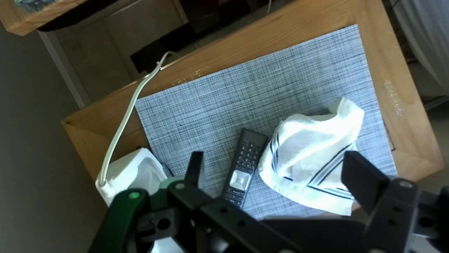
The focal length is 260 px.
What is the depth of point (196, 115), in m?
0.503
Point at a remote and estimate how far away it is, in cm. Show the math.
Position in the image: (253, 140)
Endpoints: (231, 165), (254, 172)
Span in the image = sqrt((254 - 231)^2 + (172 - 165)^2) = 24 px
Real span: about 4.6 cm
Depth = focal length * real span / span in the image = 260 * 4.6 / 24 = 49.8 cm
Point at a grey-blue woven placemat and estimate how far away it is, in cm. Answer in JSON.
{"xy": [289, 83], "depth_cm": 49.3}
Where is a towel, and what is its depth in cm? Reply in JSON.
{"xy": [301, 159], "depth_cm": 46.4}
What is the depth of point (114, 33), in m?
1.125
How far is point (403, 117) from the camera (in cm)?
49.9
